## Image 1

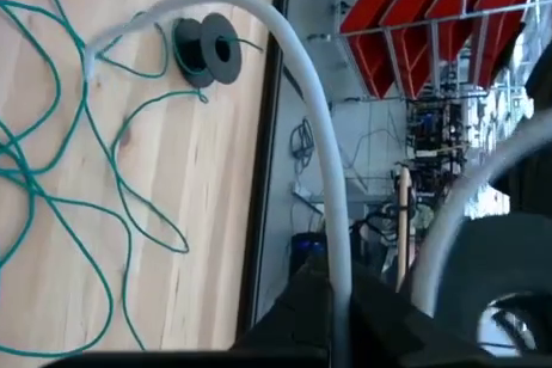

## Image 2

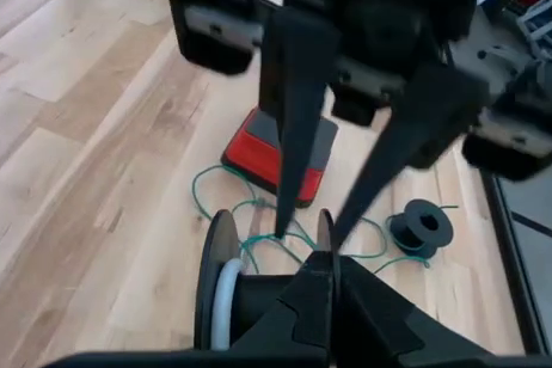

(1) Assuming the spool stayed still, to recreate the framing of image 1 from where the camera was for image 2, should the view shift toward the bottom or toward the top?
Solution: toward the bottom
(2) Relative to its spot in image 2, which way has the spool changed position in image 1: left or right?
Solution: left
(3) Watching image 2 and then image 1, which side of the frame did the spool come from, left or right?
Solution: right
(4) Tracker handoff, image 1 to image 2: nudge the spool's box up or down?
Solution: down
